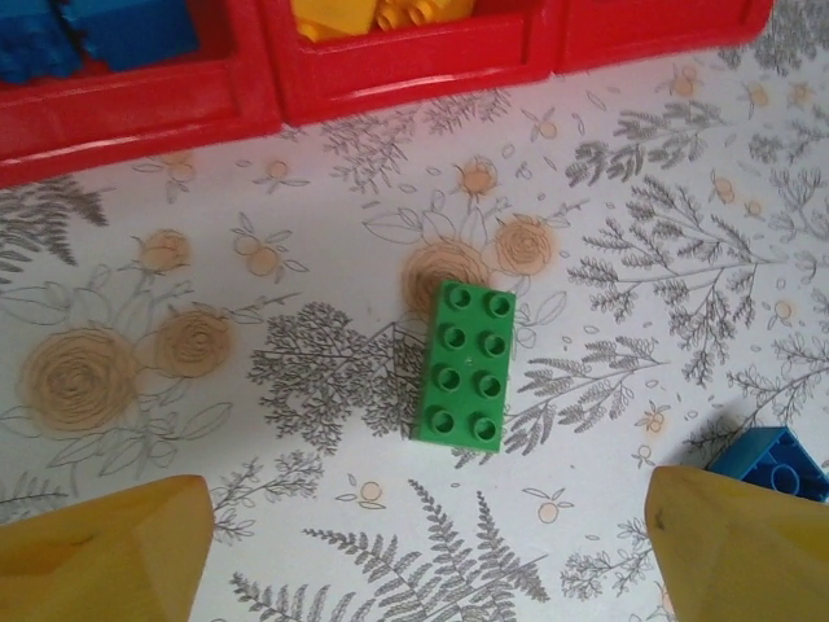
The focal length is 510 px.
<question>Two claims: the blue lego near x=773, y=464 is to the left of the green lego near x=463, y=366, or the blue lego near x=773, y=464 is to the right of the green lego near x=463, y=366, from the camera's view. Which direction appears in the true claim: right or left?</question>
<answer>right</answer>
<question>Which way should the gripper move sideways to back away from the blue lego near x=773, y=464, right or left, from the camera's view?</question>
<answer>left</answer>
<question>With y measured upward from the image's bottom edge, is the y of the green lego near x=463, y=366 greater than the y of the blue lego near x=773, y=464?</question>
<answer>yes</answer>
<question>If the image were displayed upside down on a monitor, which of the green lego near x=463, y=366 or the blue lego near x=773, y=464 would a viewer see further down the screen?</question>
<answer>the green lego</answer>
